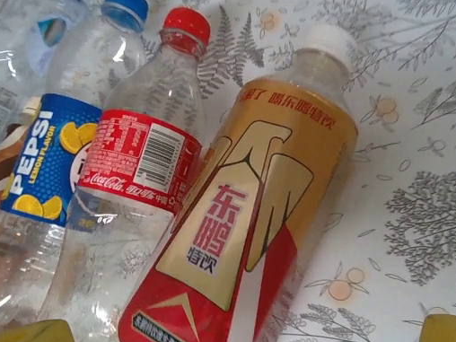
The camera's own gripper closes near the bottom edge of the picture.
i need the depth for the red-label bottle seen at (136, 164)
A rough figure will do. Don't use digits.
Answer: eighteen centimetres
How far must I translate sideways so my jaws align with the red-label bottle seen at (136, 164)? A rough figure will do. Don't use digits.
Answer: five centimetres left
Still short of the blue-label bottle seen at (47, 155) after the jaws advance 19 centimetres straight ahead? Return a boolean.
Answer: false
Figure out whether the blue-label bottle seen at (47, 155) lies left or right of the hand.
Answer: left
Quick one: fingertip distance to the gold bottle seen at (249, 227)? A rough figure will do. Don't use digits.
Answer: six centimetres
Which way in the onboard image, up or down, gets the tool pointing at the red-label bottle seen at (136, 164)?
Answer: up
